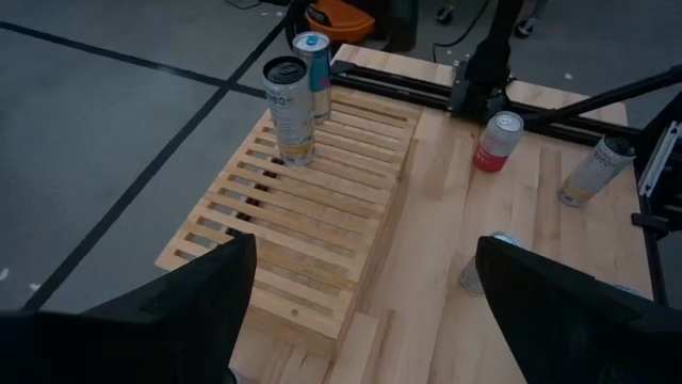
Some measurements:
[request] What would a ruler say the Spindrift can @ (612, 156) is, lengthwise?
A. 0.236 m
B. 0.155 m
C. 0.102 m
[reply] B
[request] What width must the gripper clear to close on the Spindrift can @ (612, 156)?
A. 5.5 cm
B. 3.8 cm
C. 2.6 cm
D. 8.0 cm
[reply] A
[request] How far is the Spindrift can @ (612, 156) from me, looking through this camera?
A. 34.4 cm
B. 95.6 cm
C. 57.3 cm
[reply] C
